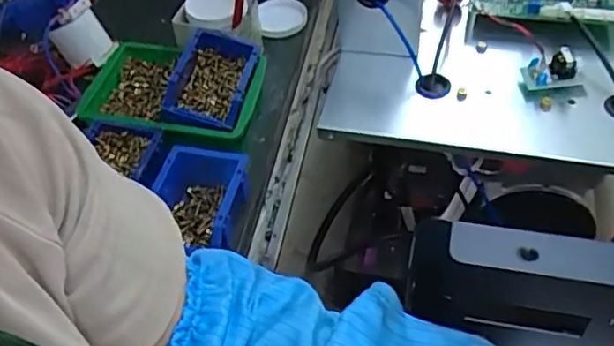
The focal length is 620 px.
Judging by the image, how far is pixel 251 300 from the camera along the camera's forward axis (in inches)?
13.39

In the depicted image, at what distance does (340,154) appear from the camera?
0.89m

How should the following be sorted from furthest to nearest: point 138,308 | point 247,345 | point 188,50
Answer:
point 188,50
point 247,345
point 138,308

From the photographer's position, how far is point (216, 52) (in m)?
0.92

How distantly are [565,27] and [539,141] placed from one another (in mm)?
105

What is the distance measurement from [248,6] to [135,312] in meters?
0.77

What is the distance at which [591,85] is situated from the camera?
1.681 feet

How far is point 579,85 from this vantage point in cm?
50.9

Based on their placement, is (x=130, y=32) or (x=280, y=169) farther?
(x=130, y=32)

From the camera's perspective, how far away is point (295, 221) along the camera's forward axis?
888 millimetres

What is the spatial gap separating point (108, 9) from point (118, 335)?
97.5 centimetres

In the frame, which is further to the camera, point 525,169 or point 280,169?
point 280,169

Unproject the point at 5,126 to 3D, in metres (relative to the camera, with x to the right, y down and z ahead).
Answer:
(-0.116, -0.018, 0.238)

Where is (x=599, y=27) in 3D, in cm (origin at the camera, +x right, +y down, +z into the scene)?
(25.8, -12.8, 54.5)

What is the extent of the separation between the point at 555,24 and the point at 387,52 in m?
0.15

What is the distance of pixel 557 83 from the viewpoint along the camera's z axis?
50.6 centimetres

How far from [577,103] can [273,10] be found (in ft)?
2.34

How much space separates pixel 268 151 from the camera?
3.074 feet

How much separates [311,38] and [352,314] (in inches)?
33.51

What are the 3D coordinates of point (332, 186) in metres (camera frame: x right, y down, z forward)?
(0.036, 0.020, 0.881)

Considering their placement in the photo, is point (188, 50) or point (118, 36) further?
point (118, 36)

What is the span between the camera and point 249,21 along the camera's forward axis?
0.96 m

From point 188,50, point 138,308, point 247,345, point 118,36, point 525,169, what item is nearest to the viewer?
point 138,308
